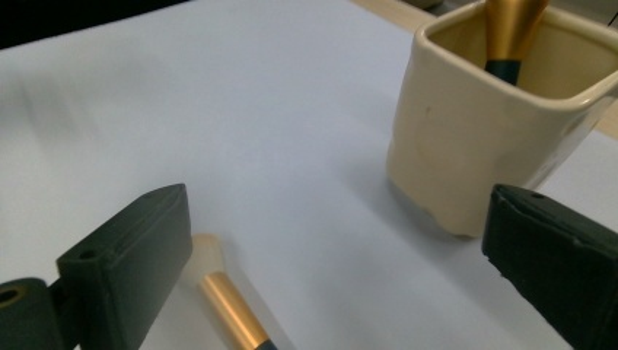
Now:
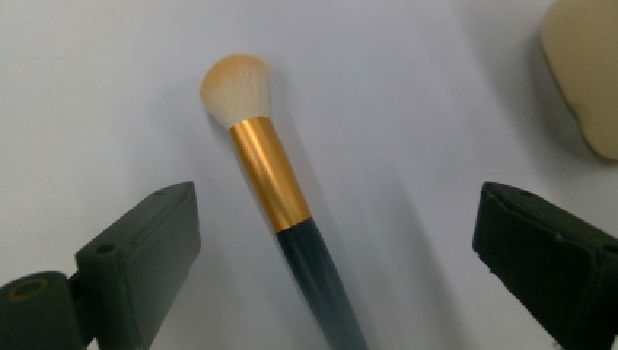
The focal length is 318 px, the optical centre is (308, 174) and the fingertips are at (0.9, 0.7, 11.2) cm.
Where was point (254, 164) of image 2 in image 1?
[217, 306]
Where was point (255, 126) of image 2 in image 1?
[214, 278]
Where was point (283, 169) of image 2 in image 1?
[240, 305]
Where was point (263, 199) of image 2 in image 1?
[228, 333]
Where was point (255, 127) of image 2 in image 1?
[214, 279]
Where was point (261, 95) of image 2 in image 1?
[216, 257]
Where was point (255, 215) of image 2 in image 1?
out of view
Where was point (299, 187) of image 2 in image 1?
[256, 316]
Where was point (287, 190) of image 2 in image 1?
[246, 321]
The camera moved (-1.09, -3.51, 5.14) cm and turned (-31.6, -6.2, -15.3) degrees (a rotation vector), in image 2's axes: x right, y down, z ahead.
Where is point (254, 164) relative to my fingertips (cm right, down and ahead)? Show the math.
In image 1: (217, 306)
Lens distortion: small
With the camera's turn undone = (217, 306) rotated by (31.6, 6.2, 15.3) degrees = (251, 102)
Parallax in y = 102 - 164 = -62 px
Pixels from centre = 102 - 174 = -72 px
Depth = (focal length * move down - pixels from centre * move ahead) / parallax = (318 * (-3.51) - (-72) * 5.14) / (-62) = (-1116.18 - (-370.08)) / (-62) = -746.1 / (-62) = 12.0 cm
Right of the camera = (x - centre x) * depth / focal length = (254 - 308) * 12.0 / 318 = -2.0 cm
Down from the camera = (y - centre y) * depth / focal length = (164 - 174) * 12.0 / 318 = -0.4 cm
Offset = (right, down, depth) - fingertips = (-2.0, -0.4, 12.0) - (0.9, 0.7, 11.2) = (-2.9, -1.1, 0.8) cm
Between the fingers? maybe
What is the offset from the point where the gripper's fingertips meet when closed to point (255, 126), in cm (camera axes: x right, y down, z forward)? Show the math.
In image 1: (214, 278)
Lens distortion: small
With the camera's turn undone = (214, 278) rotated by (31.6, 6.2, 15.3) degrees = (251, 76)
Parallax in y = 76 - 126 = -50 px
Pixels from centre = 76 - 174 = -98 px
Depth = (focal length * move down - pixels from centre * move ahead) / parallax = (318 * (-3.51) - (-98) * 5.14) / (-50) = (-1116.18 - (-503.72)) / (-50) = -612.46 / (-50) = 12.2 cm
Right of the camera = (x - centre x) * depth / focal length = (255 - 308) * 12.2 / 318 = -2.0 cm
Down from the camera = (y - centre y) * depth / focal length = (126 - 174) * 12.2 / 318 = -1.8 cm
Offset = (right, down, depth) - fingertips = (-2.0, -1.8, 12.2) - (0.9, 0.7, 11.2) = (-2.9, -2.5, 1.0) cm
Between the fingers? no
